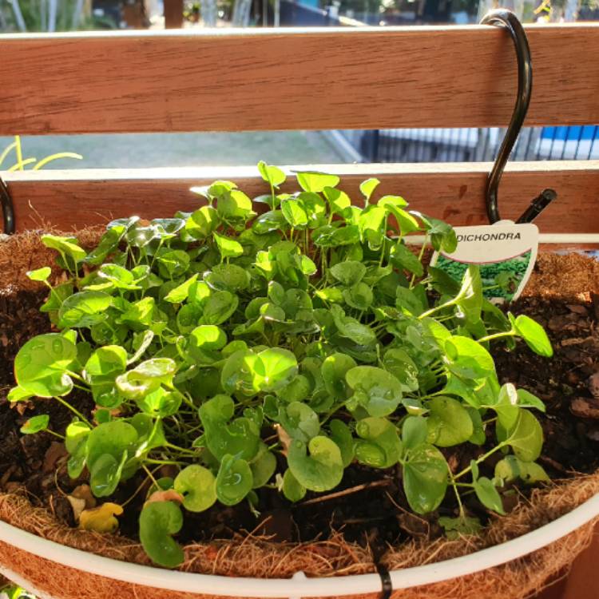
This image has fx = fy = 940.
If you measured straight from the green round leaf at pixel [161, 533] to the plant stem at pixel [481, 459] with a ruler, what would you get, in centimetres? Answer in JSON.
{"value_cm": 15.4}
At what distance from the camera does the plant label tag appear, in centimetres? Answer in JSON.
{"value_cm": 58.0}
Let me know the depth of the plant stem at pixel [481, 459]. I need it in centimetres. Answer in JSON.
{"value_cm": 44.7}
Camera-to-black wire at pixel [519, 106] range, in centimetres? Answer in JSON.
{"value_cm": 55.1}
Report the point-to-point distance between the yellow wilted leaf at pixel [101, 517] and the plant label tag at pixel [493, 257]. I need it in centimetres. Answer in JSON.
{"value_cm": 28.8}
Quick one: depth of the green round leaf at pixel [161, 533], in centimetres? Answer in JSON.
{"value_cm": 41.2}
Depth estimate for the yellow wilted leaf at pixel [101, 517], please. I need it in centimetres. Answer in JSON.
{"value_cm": 43.2}
